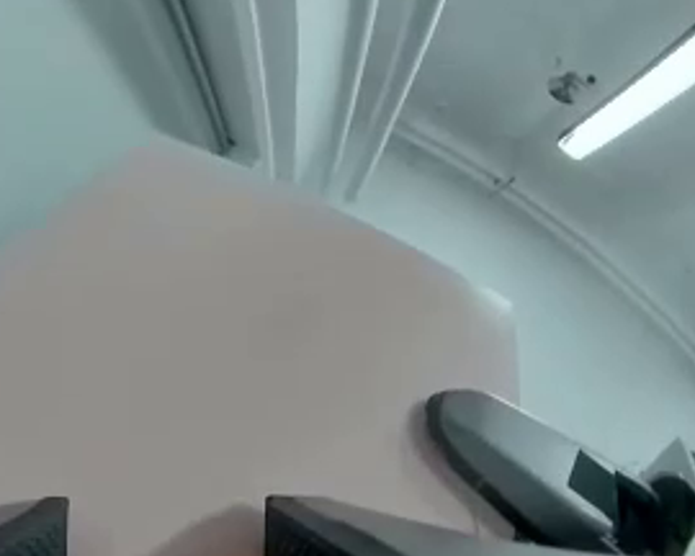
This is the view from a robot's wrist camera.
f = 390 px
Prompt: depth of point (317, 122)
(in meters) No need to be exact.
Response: 2.36 m

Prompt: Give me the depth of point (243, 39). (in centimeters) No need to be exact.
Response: 123 cm

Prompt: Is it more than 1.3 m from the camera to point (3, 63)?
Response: no

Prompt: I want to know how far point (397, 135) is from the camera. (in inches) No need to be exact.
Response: 126 in

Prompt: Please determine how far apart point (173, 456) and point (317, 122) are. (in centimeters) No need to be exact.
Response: 246 cm

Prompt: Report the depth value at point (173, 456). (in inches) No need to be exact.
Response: 4 in

